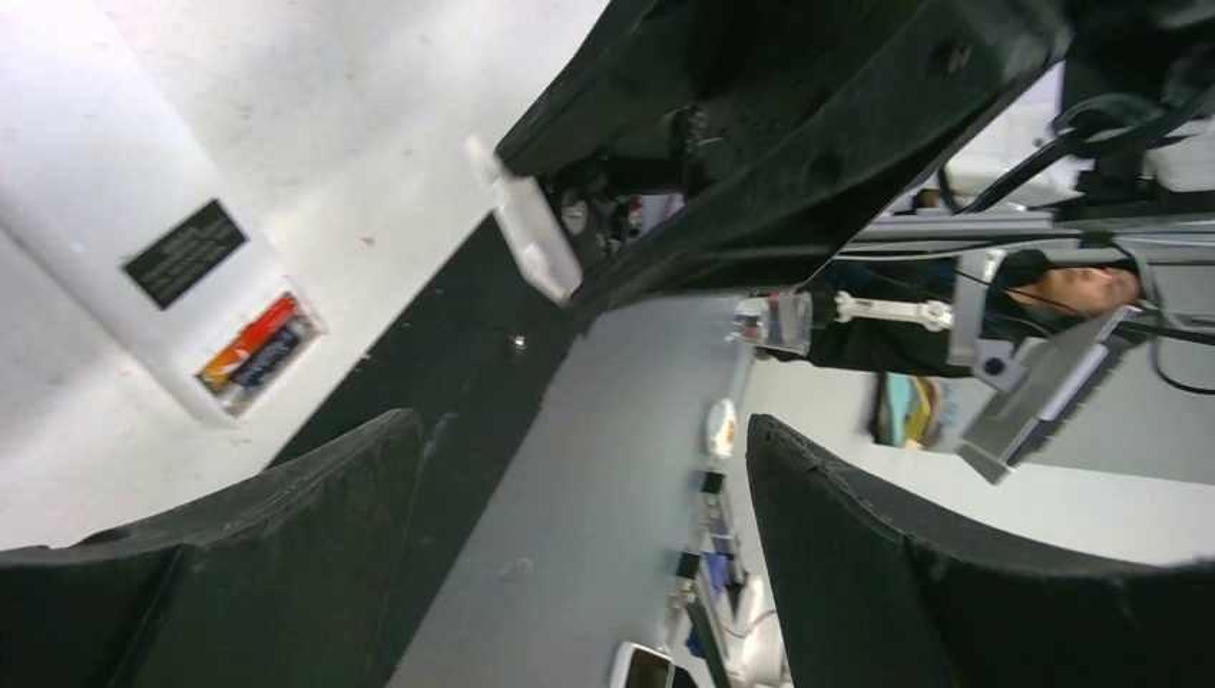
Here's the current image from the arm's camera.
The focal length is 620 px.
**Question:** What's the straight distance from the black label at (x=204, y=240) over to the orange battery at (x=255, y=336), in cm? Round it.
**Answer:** 4 centimetres

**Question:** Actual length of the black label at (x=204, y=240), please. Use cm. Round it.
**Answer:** 3 centimetres

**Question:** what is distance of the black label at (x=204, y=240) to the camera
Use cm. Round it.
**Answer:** 19 centimetres

